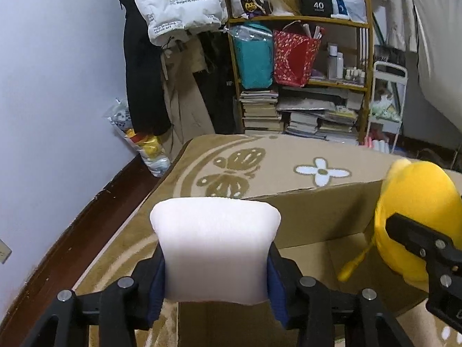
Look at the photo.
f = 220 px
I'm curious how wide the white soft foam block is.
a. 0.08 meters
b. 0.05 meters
b. 0.05 meters
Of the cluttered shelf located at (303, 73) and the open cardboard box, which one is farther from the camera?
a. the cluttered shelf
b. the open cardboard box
a. the cluttered shelf
